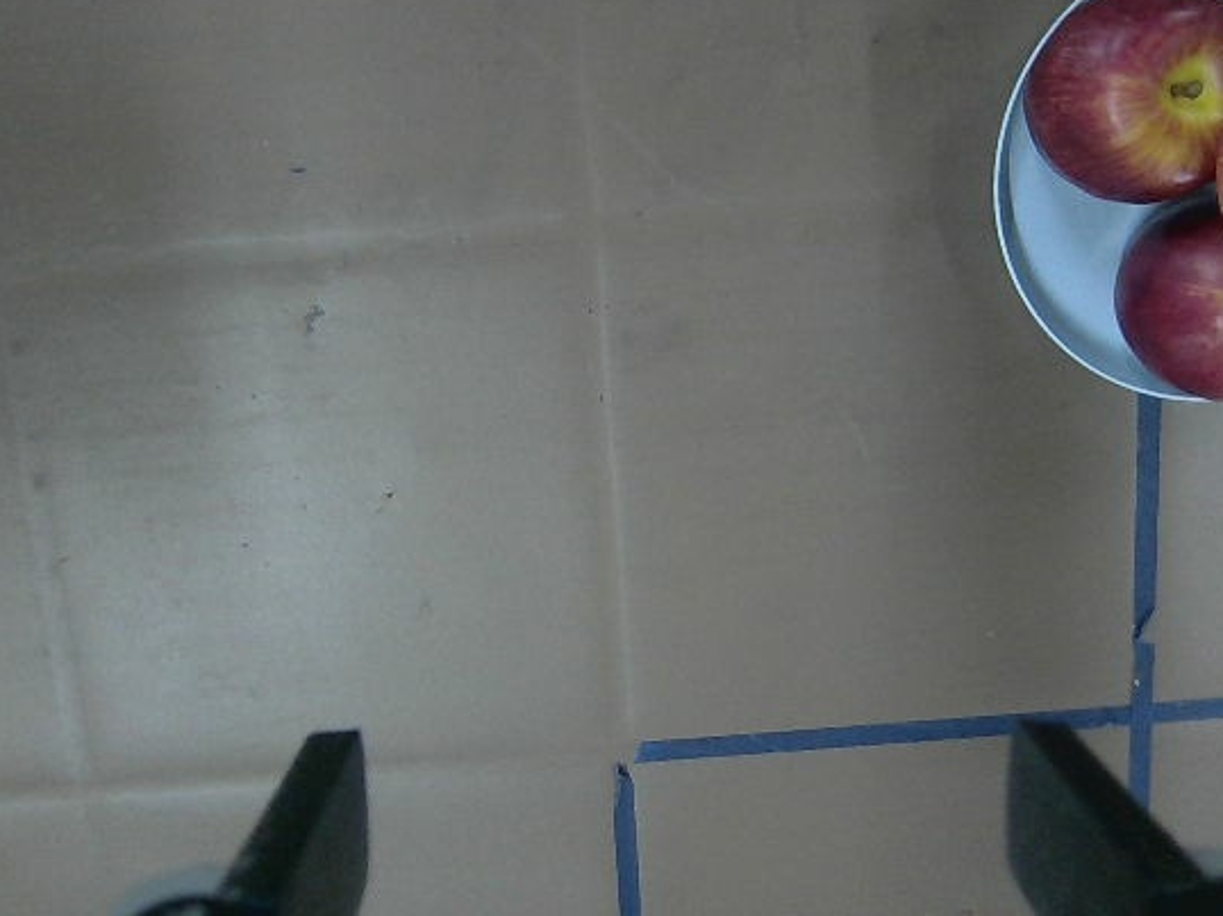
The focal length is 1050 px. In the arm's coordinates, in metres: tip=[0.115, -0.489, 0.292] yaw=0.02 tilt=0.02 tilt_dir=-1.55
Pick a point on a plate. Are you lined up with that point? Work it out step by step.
Plate: pixel (1017, 257)
Going straight down, the gripper lands at: (633, 431)
Gap right in the picture ≈ 0.156 m
Gap up in the picture ≈ 0.071 m
Picture right, in the arm's axes = (cos(yaw), sin(yaw)) = (cos(0.02), sin(0.02)) = (1.000, 0.020)
Picture up, in the arm's axes = (-sin(yaw), cos(yaw)) = (-0.020, 1.000)
Move = gap right × picture right + gap up × picture up = 0.156 × (1.000, 0.020) + 0.071 × (-0.020, 1.000) = (0.155, 0.074) m
Target = tip + move = (0.115, -0.489) + (0.155, 0.074) = (0.270, -0.415) m
Distance to move = √(0.155² + 0.074²) = 0.172 m
Lined up (within 0.02 m)? 0.172 ≥ 0.02, so no
